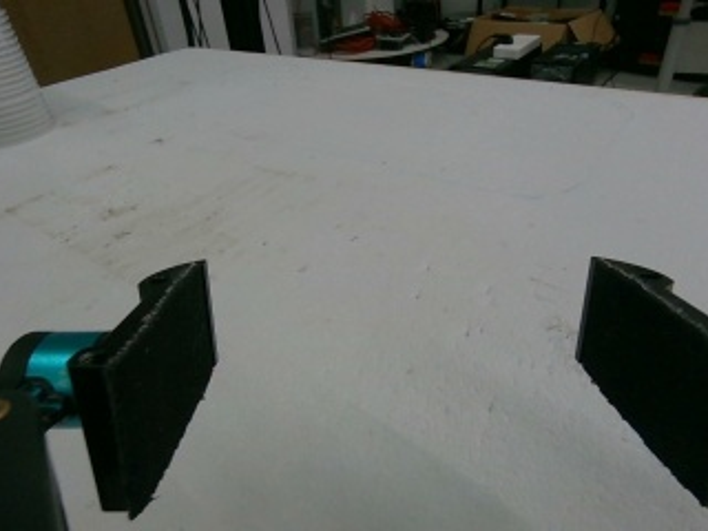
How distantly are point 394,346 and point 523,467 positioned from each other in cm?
5.9

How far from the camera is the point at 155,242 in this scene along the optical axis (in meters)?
0.248

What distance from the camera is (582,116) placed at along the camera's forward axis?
13.39 inches

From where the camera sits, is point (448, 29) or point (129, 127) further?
point (448, 29)

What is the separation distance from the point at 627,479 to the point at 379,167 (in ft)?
0.703

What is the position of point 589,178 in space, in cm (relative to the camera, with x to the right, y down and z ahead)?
(12.9, -4.8, 26.6)

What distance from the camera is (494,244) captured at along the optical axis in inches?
8.76

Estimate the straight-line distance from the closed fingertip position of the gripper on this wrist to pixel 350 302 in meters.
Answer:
0.085

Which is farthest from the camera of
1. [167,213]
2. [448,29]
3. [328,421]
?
[448,29]

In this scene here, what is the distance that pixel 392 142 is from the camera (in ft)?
1.081

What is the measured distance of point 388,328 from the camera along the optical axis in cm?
18.3

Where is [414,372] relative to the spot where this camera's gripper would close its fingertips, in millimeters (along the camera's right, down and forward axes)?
(14, 30, 52)

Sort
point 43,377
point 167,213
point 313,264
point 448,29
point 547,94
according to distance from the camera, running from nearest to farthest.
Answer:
point 43,377 < point 313,264 < point 167,213 < point 547,94 < point 448,29

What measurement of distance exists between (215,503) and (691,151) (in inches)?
12.16

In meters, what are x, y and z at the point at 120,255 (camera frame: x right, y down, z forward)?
(-0.118, -0.005, 0.240)

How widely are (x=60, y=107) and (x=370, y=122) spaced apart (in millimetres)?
337

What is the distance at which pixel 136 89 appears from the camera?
20.09 inches

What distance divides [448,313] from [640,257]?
90 millimetres

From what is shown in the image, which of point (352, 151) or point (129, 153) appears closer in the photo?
point (352, 151)

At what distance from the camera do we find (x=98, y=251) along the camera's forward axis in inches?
9.67

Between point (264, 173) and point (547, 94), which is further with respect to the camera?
point (547, 94)

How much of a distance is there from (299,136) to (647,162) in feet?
0.738

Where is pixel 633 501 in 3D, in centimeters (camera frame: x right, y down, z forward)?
(7.2, 6.1, 12.5)

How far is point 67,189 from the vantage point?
0.313m

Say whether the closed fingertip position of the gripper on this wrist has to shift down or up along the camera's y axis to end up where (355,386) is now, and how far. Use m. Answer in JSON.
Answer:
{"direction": "down", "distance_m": 0.034}

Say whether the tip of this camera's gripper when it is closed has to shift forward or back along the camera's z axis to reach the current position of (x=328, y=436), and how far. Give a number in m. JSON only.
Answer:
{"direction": "forward", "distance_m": 0.034}

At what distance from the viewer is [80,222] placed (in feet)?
0.895
